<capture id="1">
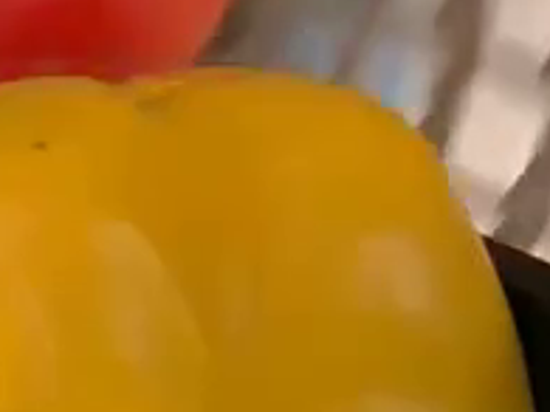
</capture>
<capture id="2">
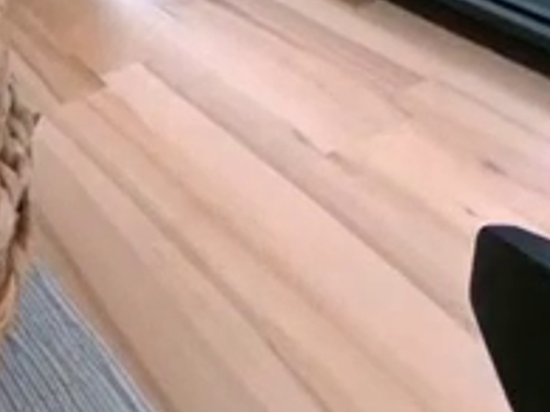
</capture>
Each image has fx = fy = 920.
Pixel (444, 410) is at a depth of 28cm.
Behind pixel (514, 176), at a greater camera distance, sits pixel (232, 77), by 7cm.
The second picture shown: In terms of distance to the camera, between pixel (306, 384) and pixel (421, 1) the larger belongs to pixel (421, 1).
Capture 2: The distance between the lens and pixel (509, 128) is 40cm.
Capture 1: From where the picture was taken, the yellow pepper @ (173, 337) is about 8cm away.
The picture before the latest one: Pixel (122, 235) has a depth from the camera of 8cm.
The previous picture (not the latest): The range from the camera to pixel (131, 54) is 15cm.
